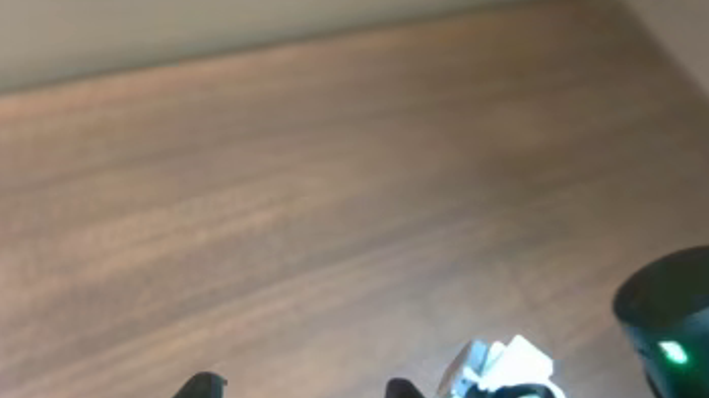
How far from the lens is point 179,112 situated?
0.575m

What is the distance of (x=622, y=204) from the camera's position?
0.730 meters

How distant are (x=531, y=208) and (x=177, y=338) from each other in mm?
377

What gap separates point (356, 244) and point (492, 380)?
0.273 m

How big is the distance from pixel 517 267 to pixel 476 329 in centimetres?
8.7

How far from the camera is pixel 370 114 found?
2.164 ft

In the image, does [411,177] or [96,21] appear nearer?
[96,21]

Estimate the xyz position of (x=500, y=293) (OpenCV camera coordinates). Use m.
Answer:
(0.130, 0.084, 0.605)

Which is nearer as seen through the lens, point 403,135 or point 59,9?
point 59,9

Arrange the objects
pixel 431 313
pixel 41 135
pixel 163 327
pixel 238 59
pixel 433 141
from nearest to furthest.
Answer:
pixel 163 327 → pixel 41 135 → pixel 431 313 → pixel 238 59 → pixel 433 141

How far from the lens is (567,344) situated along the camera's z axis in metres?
0.603

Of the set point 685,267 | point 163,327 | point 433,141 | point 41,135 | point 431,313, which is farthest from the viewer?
point 433,141

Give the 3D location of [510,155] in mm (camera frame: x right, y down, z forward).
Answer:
(163, -46, 705)

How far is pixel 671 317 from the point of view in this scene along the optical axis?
10.39 inches

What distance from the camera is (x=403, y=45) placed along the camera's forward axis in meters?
0.733

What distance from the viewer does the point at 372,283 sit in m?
0.559

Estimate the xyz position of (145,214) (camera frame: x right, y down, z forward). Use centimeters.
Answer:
(-16.6, 1.2, 51.3)

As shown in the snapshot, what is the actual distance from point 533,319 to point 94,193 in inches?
15.44

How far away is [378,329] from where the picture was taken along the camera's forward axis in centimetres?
53.8

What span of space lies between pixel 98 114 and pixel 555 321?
0.442m

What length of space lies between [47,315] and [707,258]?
0.398 m

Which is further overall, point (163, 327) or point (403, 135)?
point (403, 135)

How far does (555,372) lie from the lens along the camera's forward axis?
22.92 inches
